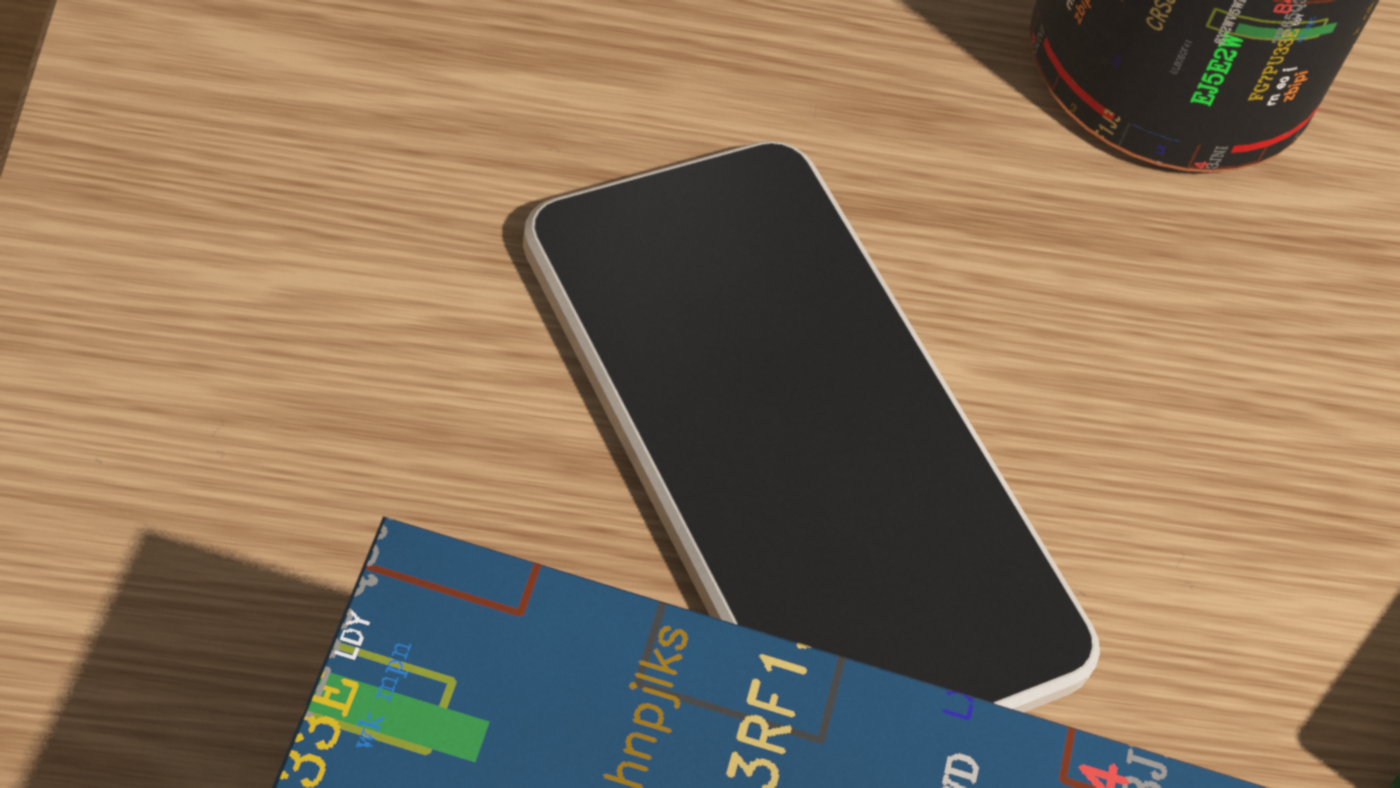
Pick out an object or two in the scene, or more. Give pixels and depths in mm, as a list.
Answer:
- phone (802, 428): 472 mm

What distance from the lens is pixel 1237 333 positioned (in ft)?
1.689

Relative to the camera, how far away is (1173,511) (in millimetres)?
484

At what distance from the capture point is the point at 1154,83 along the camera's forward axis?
0.515m

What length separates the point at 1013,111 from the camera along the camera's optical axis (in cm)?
54.3

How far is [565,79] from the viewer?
1.730 ft

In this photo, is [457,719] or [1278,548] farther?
[1278,548]

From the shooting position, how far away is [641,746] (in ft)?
1.207

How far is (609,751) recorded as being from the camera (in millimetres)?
366

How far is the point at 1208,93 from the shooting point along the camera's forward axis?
513 millimetres

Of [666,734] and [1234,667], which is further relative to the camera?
[1234,667]

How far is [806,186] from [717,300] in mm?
40

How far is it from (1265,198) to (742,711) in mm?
233

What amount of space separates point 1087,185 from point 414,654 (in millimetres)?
234

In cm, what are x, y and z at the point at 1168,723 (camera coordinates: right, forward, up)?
(9.6, 45.5, -6.7)

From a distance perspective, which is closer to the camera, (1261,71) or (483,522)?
(483,522)

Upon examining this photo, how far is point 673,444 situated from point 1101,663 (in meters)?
0.100

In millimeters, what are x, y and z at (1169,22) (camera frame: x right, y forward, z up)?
(106, 500, 84)
